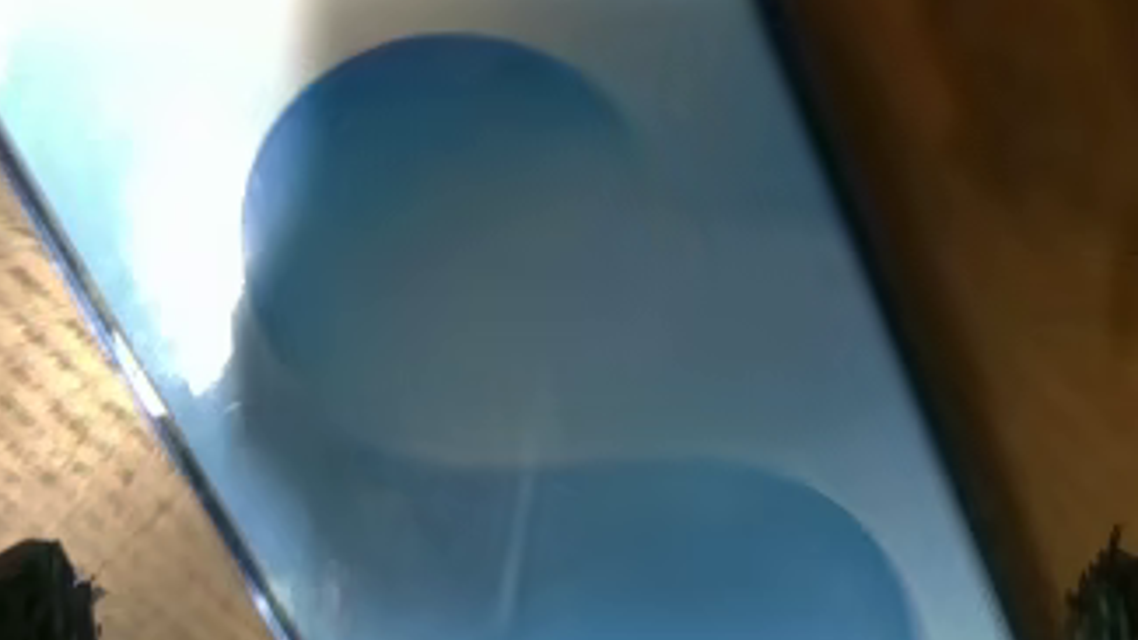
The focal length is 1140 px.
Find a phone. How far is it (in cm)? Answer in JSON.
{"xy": [351, 29], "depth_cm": 11.3}
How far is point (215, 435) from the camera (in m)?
0.125
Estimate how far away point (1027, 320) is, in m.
0.123
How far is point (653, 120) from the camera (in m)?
0.114
